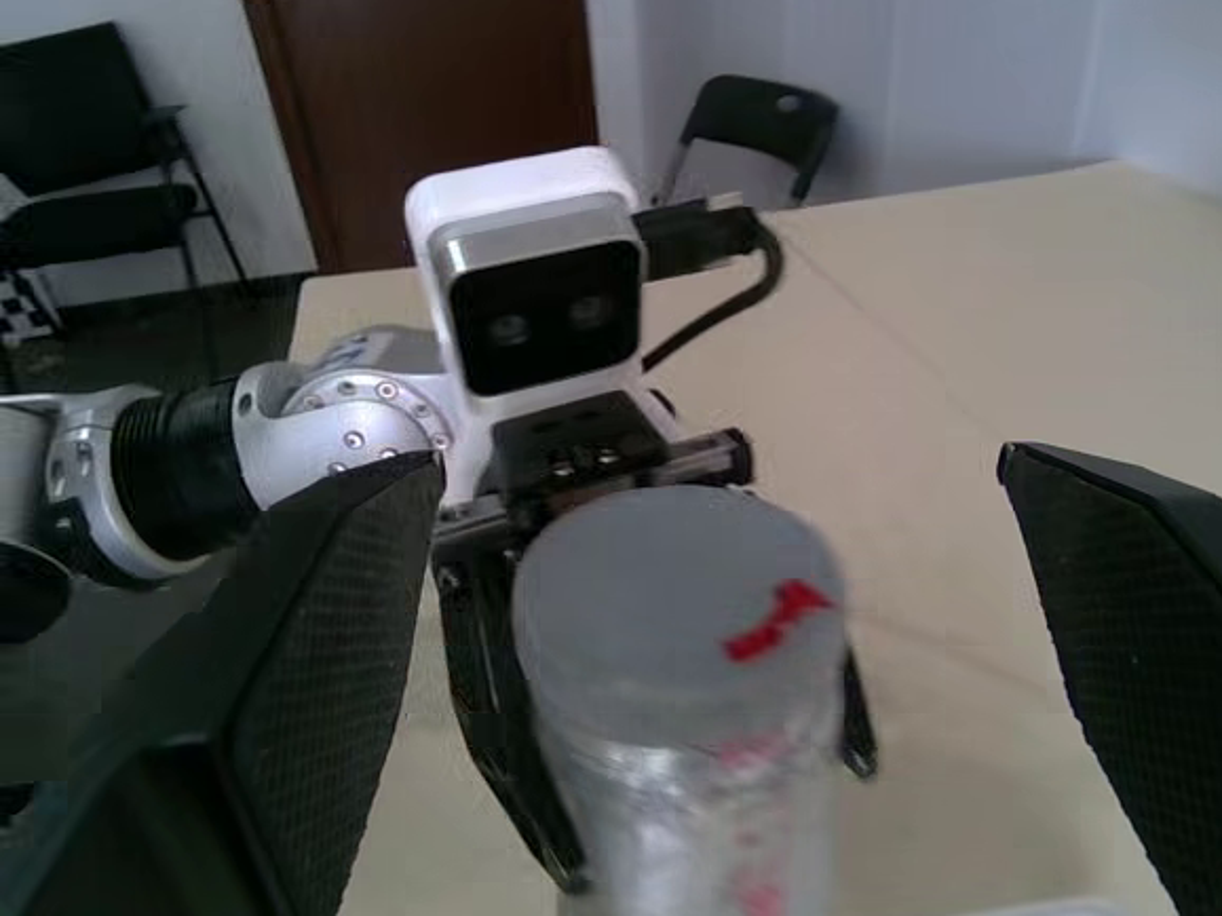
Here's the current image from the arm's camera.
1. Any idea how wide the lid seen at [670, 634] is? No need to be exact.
4 cm
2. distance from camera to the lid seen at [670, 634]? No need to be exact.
11 cm
